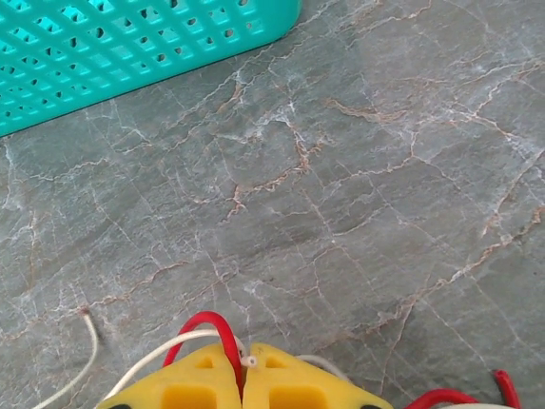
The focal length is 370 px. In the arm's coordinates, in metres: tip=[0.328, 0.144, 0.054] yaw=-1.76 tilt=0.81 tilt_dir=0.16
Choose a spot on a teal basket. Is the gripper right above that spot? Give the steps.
Teal basket: pixel (22, 64)
Going straight down, the gripper lands at: (285, 357)
Offset right in the picture ≈ -0.087 m
Offset up in the picture ≈ 0.108 m
Picture right, in the arm's axes = (cos(yaw), sin(yaw)) = (cos(-1.76), sin(-1.76)) = (-0.188, -0.982)
Picture up, in the arm's axes = (-sin(yaw), cos(yaw)) = (0.982, -0.188)
Move = offset right * picture right + offset up * picture up = -0.087 * (-0.188, -0.982) + 0.108 * (0.982, -0.188) = (0.122, 0.065) m
Target = tip + move = (0.328, 0.144) + (0.122, 0.065) = (0.450, 0.209) m
Length of the move = sqrt(0.122^2 + 0.065^2) = 0.138 m
Lined up (within 0.02 m)? 0.138 >= 0.02, so no
